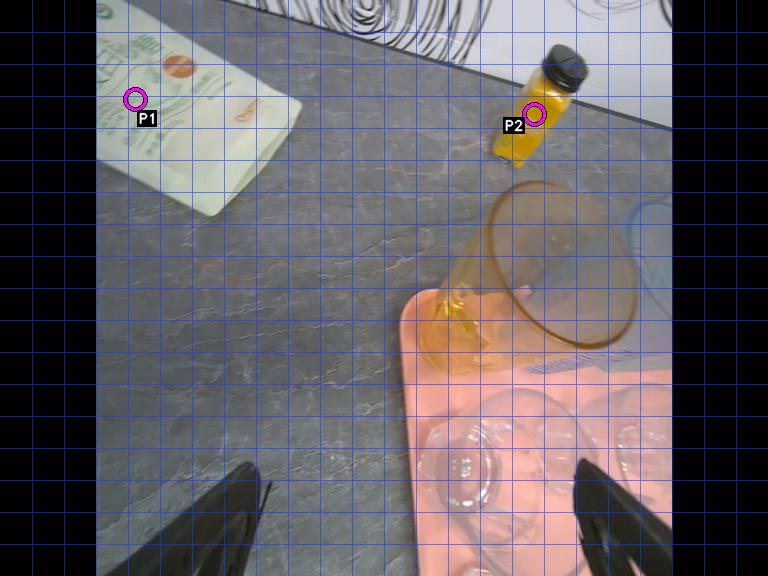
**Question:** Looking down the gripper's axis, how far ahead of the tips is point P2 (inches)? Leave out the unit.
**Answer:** 11.9

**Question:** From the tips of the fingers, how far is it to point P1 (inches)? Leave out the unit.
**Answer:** 13.1

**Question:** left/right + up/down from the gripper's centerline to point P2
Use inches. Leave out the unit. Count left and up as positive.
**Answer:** (-4.8, 3.6)

